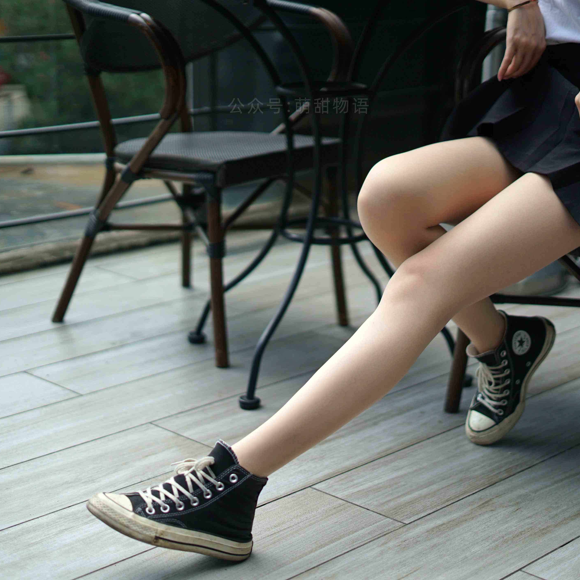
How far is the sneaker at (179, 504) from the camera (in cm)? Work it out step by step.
Opposite edges: (87, 503), (257, 502)
Real size across the line of sight ≈ 24.3 cm
Size in the image = √((257 - 87)² + (503 - 502)²) = 170 px
Focal length ≈ 1210 px
Distance = focal length · real size / size in the image = 1210 · 24.3 / 170 = 173.0 cm
